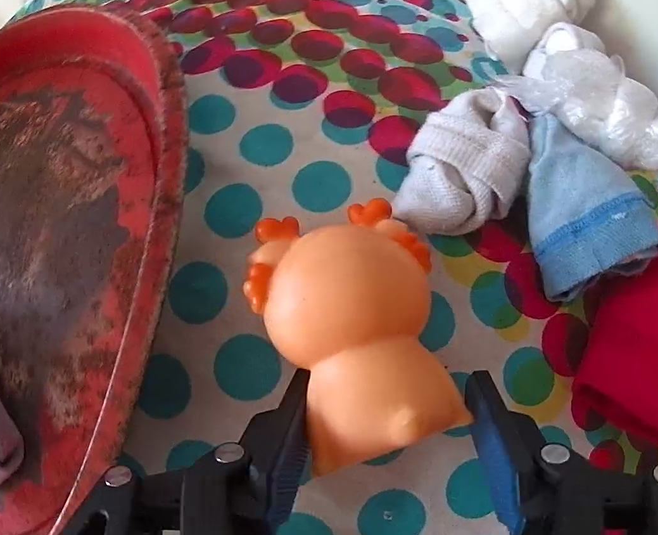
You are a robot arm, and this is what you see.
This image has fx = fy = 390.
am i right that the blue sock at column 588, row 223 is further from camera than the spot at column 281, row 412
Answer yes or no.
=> yes
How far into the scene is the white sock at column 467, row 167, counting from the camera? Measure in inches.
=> 5.3 inches
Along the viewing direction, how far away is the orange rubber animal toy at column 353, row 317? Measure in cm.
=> 10.2 centimeters
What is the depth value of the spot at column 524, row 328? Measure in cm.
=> 14.6 centimeters
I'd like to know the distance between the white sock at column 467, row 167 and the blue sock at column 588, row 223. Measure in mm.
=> 50 millimeters
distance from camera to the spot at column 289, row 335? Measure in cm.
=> 10.6 centimeters
